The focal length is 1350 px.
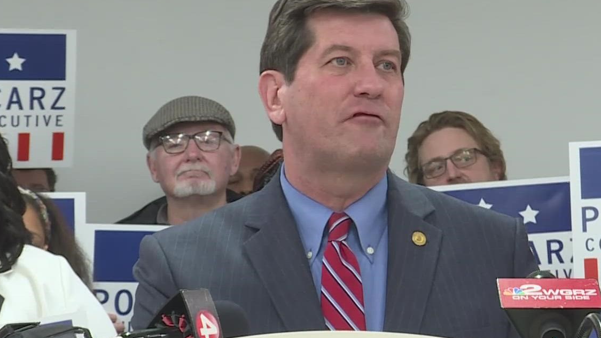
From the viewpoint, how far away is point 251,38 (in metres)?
7.31

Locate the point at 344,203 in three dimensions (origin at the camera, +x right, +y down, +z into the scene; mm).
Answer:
(82, 64, 2543)

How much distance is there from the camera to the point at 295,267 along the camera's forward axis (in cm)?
243

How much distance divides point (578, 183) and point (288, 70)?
225 centimetres

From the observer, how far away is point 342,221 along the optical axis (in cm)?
252

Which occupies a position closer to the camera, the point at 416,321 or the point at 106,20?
the point at 416,321

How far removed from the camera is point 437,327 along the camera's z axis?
2.37 meters

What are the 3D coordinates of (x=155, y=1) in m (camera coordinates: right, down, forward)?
(-0.77, -0.89, 7.28)

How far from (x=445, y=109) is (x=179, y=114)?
2.19m

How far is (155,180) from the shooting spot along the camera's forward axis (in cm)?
563

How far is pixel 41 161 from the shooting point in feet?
17.9

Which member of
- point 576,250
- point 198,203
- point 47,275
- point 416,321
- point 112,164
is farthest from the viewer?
point 112,164

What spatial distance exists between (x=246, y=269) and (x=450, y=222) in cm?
40

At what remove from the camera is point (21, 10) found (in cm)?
717

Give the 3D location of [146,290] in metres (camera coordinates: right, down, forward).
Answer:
(-0.28, 0.22, 2.45)

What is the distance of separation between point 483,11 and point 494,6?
0.07 m

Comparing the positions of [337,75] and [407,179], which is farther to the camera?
[407,179]

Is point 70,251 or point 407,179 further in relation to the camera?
point 407,179

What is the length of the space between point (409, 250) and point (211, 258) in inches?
14.2

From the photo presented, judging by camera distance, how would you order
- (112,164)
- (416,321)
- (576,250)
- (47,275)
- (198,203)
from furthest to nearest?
(112,164) → (198,203) → (576,250) → (47,275) → (416,321)

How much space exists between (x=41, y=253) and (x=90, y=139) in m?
3.44

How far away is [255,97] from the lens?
7.30 m

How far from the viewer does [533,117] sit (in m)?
7.33
